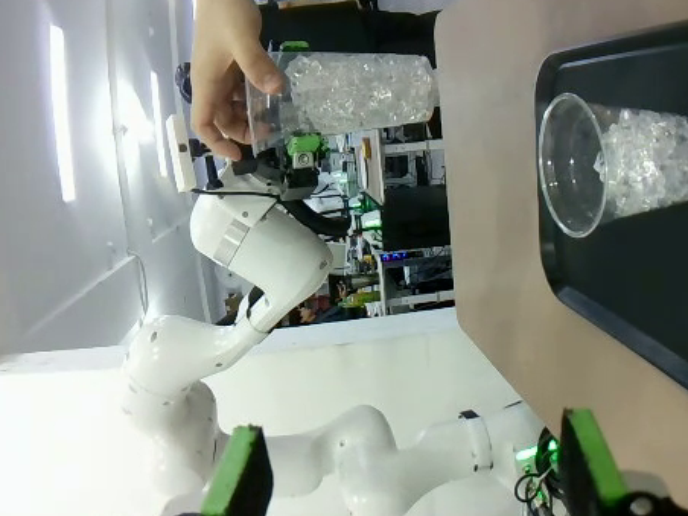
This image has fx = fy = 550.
| the point at (574,300) observed depth | 54 centimetres |
| depth to the point at (539,512) | 90 centimetres |
| real distance the point at (107,203) to the point at (574,300) | 378 centimetres |
| camera-to-point at (570,261) distance | 56 centimetres |
| viewer distance to the point at (98,116) | 364 centimetres |
